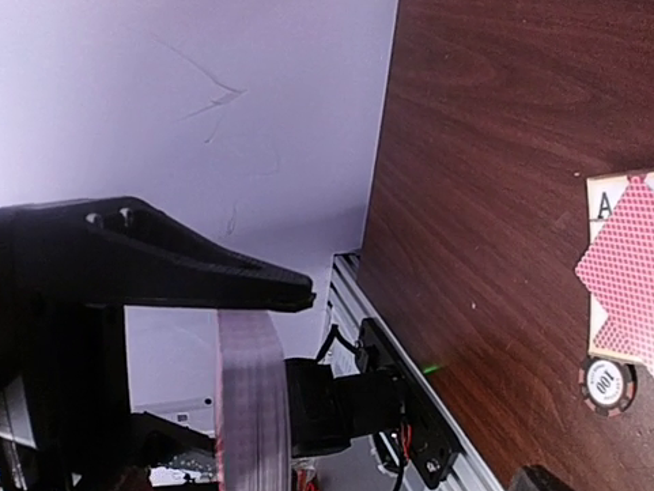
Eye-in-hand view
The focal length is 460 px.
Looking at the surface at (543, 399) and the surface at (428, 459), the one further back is the surface at (428, 459).
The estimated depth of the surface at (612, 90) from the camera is 207 mm.
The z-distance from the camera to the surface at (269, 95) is 476 mm.
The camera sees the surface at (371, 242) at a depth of 509 mm.
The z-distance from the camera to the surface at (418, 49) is 390 mm.
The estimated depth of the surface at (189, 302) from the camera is 112 mm.
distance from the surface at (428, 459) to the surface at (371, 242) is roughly 238 mm
